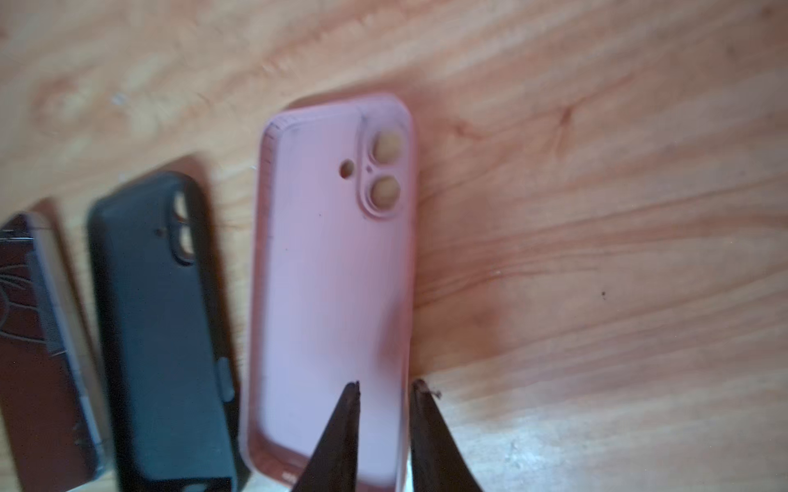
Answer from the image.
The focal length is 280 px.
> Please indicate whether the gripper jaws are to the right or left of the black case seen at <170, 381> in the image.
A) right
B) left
A
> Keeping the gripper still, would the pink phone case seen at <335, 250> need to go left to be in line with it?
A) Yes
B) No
B
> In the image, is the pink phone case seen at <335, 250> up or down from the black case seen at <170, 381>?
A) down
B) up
B
